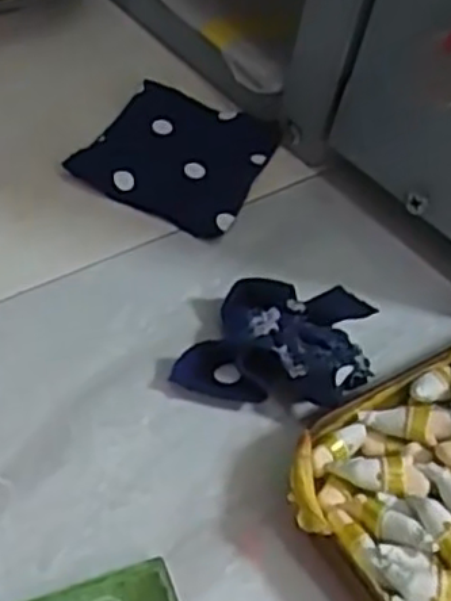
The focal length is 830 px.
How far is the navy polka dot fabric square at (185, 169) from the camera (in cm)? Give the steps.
Endpoints: (68, 157), (229, 229)
Physical size ≈ 6.2 cm
Apparent size = √((229 − 68)² + (229 − 157)²) = 176 px
Distance from the camera = focal length × physical size ÷ apparent size = 830 × 6.2 ÷ 176 = 29.2 cm
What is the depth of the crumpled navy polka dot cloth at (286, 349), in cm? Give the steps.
Endpoints: (182, 353), (373, 375)
Physical size ≈ 5.2 cm
Apparent size = √((373 − 182)² + (375 − 353)²) = 192 px
Distance from the camera = focal length × physical size ÷ apparent size = 830 × 5.2 ÷ 192 = 22.5 cm
